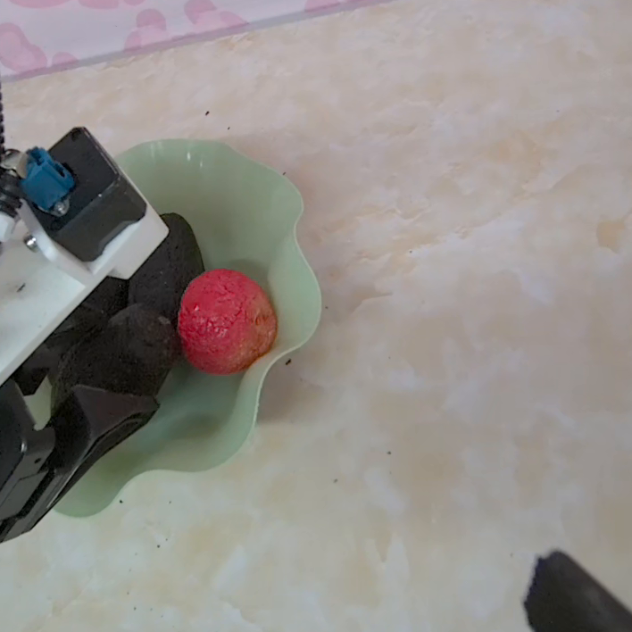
[request] If you had to point to where the fruit bowl at x=199, y=180 is, would you point left or right of centre?
A) left B) right
[reply] A)
[request] If this photo were flipped left to right, which half would the part of the fruit bowl at x=199, y=180 appear in, right or left?
A) left B) right
[reply] B)
